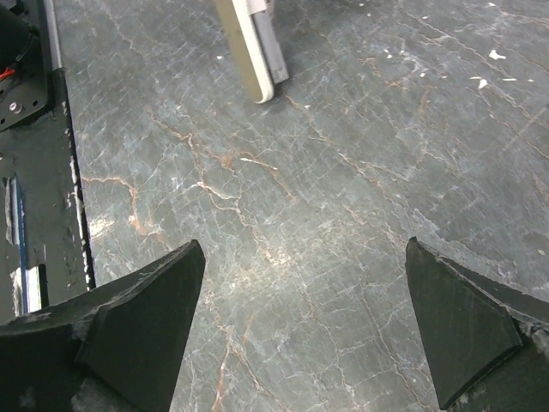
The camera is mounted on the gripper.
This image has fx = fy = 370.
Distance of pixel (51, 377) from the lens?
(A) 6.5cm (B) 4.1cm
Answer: (A) 6.5cm
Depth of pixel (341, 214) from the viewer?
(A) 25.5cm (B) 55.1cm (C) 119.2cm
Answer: (A) 25.5cm
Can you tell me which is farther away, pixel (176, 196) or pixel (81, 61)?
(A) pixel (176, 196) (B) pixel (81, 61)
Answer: (B) pixel (81, 61)
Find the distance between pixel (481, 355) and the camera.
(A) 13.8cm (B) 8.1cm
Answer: (B) 8.1cm
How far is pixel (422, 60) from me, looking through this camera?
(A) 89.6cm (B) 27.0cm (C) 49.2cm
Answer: (B) 27.0cm
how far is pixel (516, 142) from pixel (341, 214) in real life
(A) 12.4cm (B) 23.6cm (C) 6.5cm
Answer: (A) 12.4cm
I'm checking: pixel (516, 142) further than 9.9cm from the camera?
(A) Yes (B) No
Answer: (A) Yes
